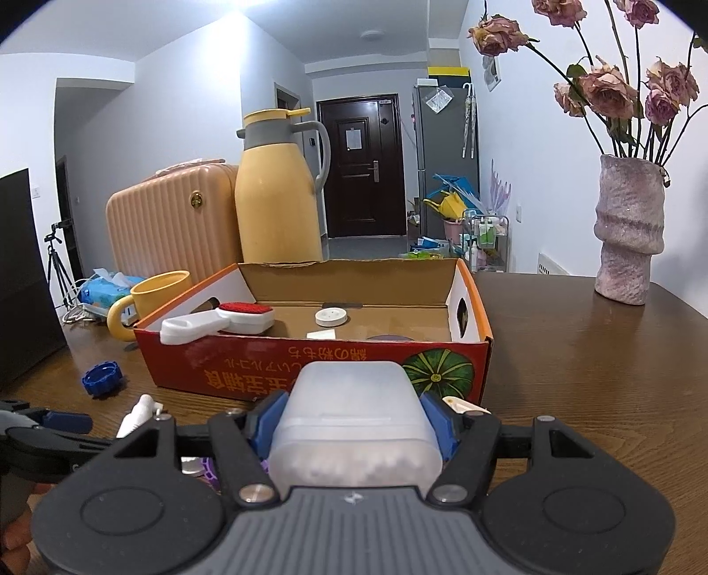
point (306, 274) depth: 46.1 cm.
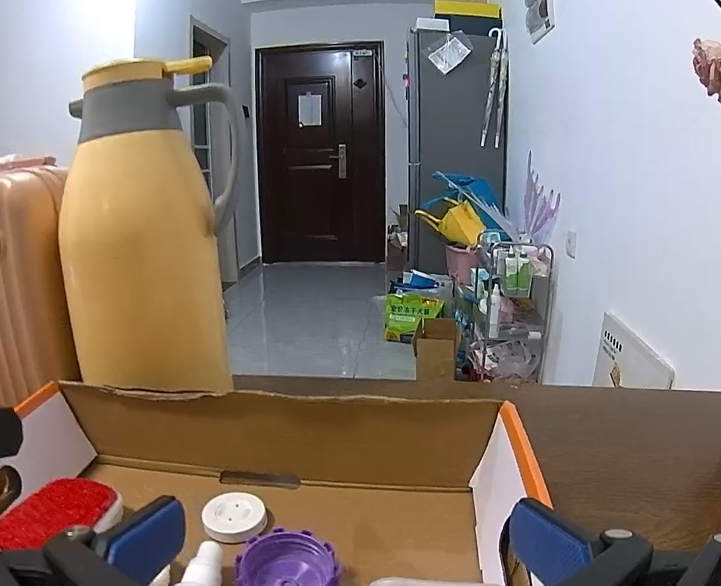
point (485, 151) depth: 275.3 cm.
